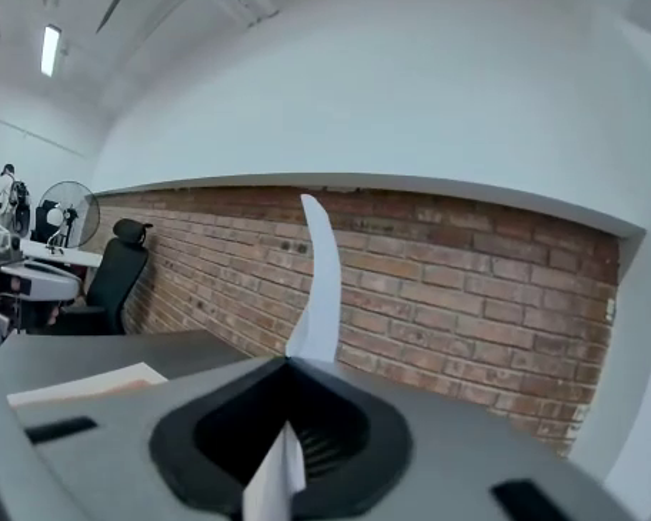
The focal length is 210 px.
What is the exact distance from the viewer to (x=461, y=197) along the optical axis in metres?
0.603

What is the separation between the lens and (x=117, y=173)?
4.878ft

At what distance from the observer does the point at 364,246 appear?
69.2 cm

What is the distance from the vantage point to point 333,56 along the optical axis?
27.30 inches

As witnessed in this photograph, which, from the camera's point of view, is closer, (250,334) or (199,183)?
(250,334)

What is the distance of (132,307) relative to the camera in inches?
46.22

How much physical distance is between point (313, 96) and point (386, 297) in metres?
0.760

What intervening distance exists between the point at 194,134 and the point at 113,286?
3.393ft

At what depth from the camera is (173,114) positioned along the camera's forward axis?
3.795ft

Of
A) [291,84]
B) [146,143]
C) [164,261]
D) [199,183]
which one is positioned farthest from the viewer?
[146,143]

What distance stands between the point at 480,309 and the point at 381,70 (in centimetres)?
82.4

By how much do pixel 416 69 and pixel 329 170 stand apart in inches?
18.82

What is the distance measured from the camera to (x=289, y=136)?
27.58 inches

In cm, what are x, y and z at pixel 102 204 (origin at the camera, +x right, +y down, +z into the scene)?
(-306.1, -77.3, 198.8)

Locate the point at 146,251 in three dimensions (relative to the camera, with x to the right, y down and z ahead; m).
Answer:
(-1.058, -0.046, 1.019)

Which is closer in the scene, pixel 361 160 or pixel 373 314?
pixel 361 160

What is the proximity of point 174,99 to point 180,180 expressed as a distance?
102.4cm

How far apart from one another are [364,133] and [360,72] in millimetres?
301

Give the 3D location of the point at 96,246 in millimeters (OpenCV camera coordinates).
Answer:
(-2821, -162, 1791)

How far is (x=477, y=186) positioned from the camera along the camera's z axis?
48.4cm

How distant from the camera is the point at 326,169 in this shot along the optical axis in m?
0.625

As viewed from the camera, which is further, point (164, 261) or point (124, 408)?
point (164, 261)

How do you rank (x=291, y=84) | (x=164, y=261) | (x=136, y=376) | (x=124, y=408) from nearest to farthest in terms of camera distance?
(x=124, y=408), (x=136, y=376), (x=291, y=84), (x=164, y=261)
